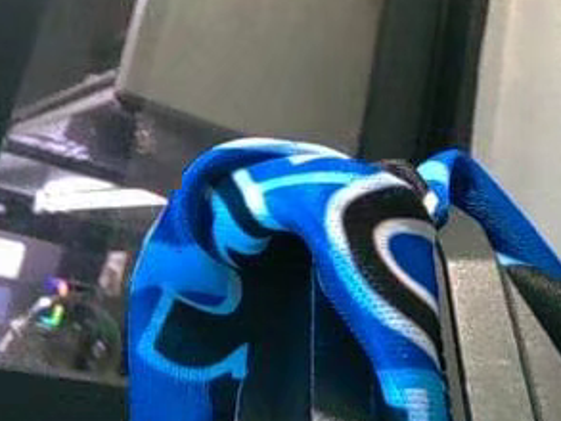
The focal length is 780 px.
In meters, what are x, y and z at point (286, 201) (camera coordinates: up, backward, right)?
(0.001, -0.085, 0.001)

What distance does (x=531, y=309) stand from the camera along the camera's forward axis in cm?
8.4

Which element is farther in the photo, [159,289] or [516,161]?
[516,161]

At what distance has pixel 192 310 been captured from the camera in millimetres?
97

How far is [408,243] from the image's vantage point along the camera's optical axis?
8.0 cm

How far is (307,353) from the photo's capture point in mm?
79

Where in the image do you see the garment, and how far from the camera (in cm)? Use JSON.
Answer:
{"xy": [194, 278], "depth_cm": 9.6}

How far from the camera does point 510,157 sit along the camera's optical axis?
779 mm

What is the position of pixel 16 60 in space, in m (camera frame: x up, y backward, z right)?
(0.095, -0.488, -0.167)

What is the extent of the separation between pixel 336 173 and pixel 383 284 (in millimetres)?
17

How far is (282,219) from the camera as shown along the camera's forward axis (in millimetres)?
84

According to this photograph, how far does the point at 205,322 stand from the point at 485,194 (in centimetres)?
4.4

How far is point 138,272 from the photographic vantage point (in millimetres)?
102

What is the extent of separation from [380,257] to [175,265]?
0.031 m

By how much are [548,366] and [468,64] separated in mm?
752

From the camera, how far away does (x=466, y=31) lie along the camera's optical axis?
2.611ft

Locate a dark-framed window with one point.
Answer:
[134,33]
